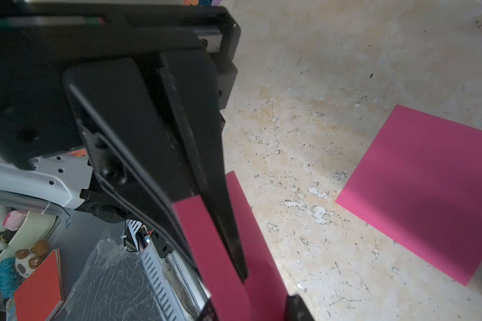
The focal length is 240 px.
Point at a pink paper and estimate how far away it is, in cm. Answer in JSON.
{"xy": [440, 182], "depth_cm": 26.0}
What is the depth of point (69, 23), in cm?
7.1
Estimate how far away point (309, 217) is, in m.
0.323
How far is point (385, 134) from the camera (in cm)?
30.5
